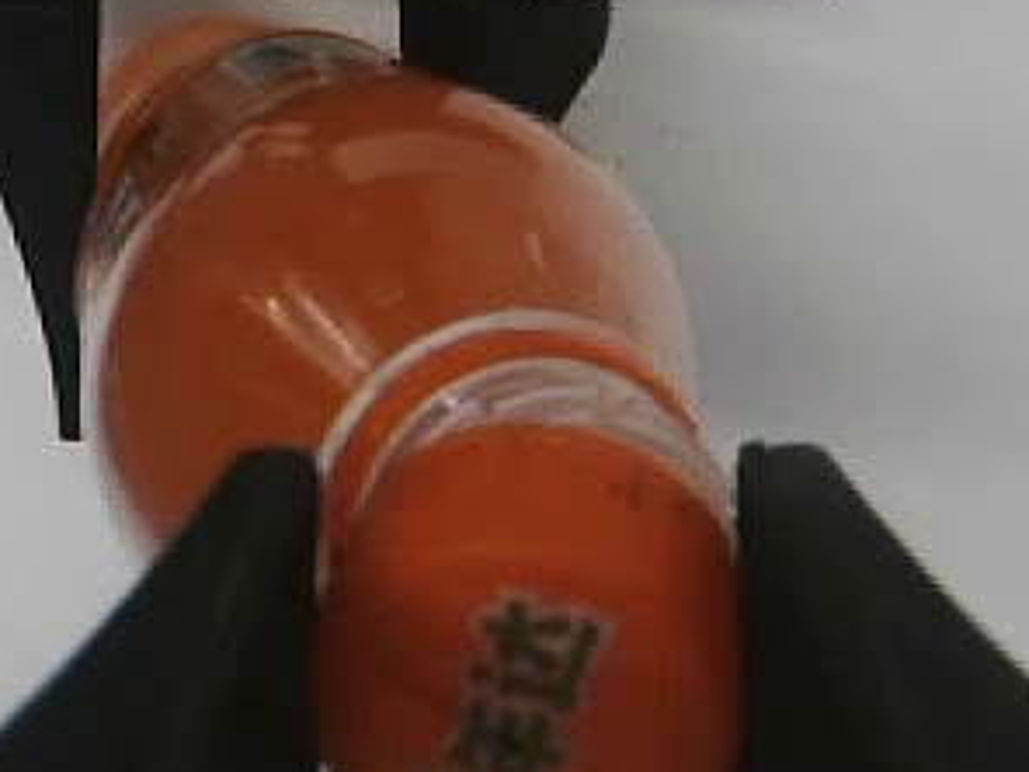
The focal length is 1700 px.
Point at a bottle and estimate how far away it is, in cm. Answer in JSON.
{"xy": [352, 262], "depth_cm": 14.7}
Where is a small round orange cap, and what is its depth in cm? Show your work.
Position in the image: (530, 617)
Edges: (318, 655), (738, 655)
Size in pixels = 738 − 318 = 420 px
Physical size ≈ 2.7 cm
Depth = focal length × physical size ÷ size in pixels = 1700 × 2.7 ÷ 420 = 10.9 cm
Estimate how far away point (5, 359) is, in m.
0.335
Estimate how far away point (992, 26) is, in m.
0.376
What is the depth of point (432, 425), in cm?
11.3
